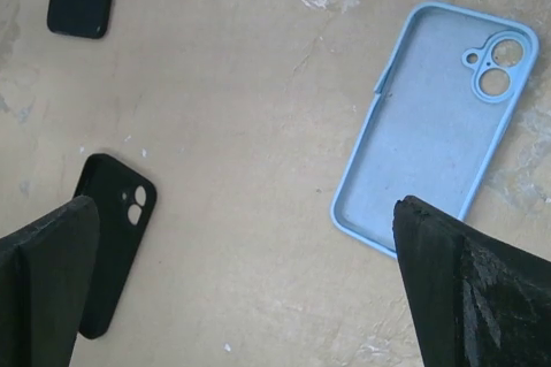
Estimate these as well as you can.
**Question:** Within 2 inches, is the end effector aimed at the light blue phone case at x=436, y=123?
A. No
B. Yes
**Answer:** A

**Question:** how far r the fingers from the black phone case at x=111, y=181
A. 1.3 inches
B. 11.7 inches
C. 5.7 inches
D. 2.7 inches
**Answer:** B

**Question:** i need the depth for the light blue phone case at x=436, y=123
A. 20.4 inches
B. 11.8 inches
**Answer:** B

